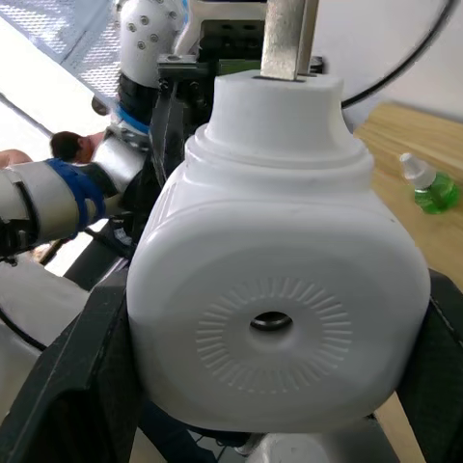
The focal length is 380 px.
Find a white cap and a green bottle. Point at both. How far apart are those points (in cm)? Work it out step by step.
White cap: pixel (419, 173), depth ~ 41.3 cm
Green bottle: pixel (436, 192), depth ~ 42.1 cm
Difference in the image plane ~ 3.1 cm
Depth difference = 42.1 - 41.3 = 0.8 cm
Straight-line distance = sqrt(difference in the image plane**2 + depth difference**2) = sqrt(3.1**2 + 0.8**2) = 3.2 cm
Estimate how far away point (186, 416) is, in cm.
8.1
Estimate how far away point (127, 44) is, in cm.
25.6
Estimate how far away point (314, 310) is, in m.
0.070
